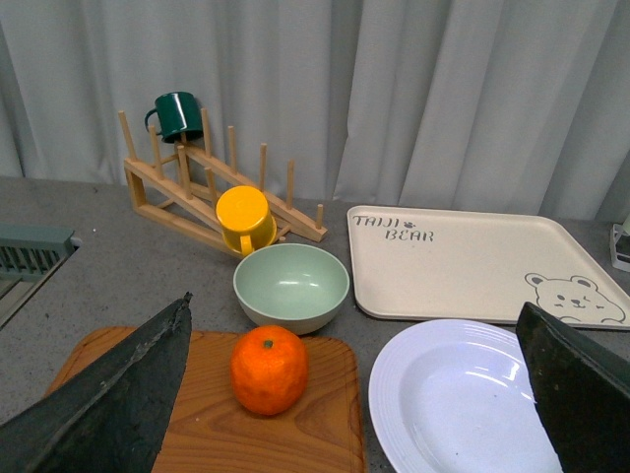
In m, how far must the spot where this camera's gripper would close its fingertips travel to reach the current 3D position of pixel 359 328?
0.393

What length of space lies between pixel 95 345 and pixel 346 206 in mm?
476

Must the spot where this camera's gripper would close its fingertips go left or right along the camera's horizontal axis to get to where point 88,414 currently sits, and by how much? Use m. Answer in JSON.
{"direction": "left", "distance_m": 0.047}

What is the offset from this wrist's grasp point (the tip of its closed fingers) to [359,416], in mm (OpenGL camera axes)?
(32, -146, -269)

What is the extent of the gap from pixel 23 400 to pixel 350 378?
32.0cm

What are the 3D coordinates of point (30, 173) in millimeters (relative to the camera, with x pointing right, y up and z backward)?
(-570, 137, -780)

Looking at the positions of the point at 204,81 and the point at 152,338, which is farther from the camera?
the point at 204,81

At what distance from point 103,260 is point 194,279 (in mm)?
146

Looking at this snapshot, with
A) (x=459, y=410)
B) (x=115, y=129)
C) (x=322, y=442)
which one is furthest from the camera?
(x=115, y=129)

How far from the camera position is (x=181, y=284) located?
53.4cm

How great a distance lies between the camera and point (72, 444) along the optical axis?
5.8cm

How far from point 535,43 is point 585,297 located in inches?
15.17

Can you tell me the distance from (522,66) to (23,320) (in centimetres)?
78.1

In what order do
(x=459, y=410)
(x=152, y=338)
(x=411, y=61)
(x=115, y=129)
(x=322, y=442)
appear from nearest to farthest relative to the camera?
1. (x=152, y=338)
2. (x=322, y=442)
3. (x=459, y=410)
4. (x=411, y=61)
5. (x=115, y=129)

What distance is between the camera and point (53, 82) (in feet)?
2.164

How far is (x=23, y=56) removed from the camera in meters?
0.635

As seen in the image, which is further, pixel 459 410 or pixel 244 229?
pixel 244 229

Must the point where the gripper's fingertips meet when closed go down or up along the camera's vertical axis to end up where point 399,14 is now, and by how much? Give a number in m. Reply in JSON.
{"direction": "up", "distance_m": 0.354}

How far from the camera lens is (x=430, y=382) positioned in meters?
0.410

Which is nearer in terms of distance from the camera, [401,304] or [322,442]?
[322,442]

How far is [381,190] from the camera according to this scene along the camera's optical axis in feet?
2.463

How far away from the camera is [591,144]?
0.688 metres

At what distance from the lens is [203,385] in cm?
38.8

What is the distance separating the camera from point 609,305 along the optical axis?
54.6 centimetres

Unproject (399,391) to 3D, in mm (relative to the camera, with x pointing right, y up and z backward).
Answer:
(81, -144, -377)

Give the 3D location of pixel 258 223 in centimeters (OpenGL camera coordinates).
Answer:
(-7.2, 2.5, -50.1)

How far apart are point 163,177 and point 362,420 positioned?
1.502 feet
